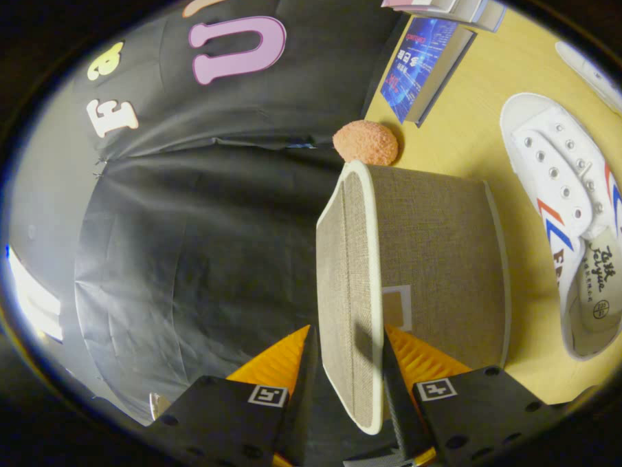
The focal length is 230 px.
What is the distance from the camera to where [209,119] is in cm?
70.5

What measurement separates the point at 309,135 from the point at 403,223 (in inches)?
30.59

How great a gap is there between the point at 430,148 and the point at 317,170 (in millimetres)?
512

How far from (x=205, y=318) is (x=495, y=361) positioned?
71.0 cm

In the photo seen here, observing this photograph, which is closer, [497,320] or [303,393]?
[303,393]

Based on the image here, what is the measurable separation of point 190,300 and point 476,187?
76.3 cm

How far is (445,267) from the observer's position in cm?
14.4

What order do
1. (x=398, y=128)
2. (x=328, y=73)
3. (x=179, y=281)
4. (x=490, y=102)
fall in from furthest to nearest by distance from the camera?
(x=179, y=281) > (x=328, y=73) > (x=398, y=128) > (x=490, y=102)

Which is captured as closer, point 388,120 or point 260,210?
point 388,120

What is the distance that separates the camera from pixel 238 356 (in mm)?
558

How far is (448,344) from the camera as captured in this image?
132mm

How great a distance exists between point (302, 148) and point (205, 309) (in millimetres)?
745

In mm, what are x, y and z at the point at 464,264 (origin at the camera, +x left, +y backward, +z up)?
(-121, -147, -28)

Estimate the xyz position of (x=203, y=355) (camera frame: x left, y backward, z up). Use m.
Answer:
(0.360, -0.555, -0.431)

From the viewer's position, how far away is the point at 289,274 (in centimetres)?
64.2

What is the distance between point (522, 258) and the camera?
0.152m

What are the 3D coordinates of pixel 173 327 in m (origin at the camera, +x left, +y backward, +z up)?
(0.472, -0.583, -0.344)

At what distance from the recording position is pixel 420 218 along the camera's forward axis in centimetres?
14.8

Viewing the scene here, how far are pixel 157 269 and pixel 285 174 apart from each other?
1.966 ft

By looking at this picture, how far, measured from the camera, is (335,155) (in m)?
0.812

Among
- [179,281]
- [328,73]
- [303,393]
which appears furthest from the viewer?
[179,281]

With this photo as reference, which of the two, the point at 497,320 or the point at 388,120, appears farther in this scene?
the point at 388,120

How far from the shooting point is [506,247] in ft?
0.581
